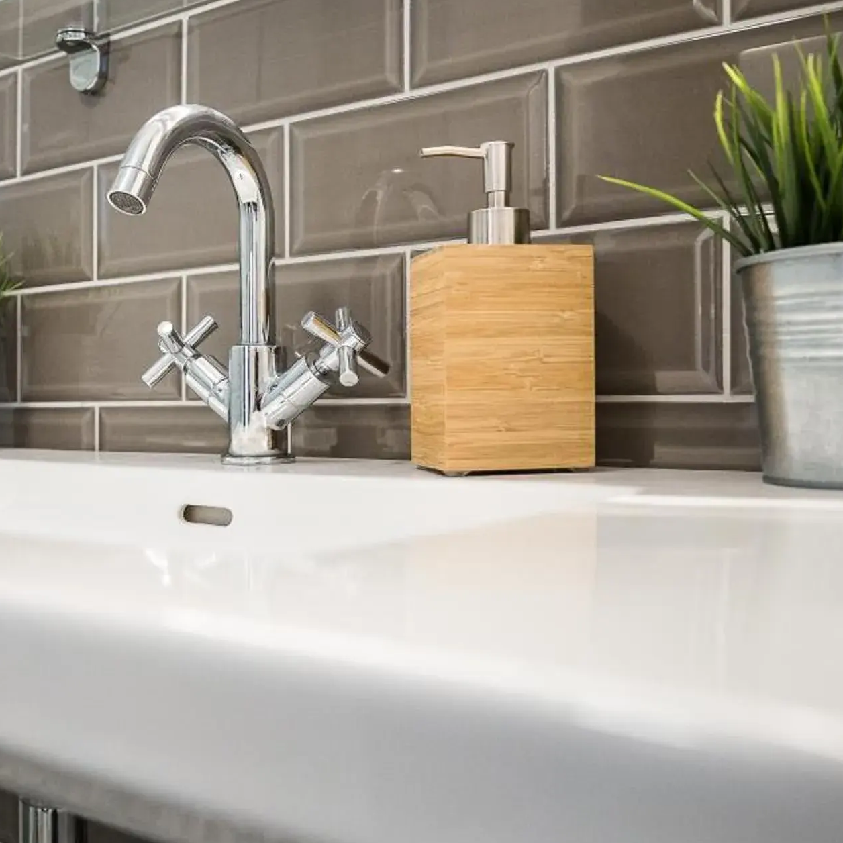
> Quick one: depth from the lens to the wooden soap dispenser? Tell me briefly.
About 68.2 cm from the camera.
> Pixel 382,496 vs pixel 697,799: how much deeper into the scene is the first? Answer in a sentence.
That's about 45.3 cm.
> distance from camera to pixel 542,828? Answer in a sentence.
It's 25.2 cm away.
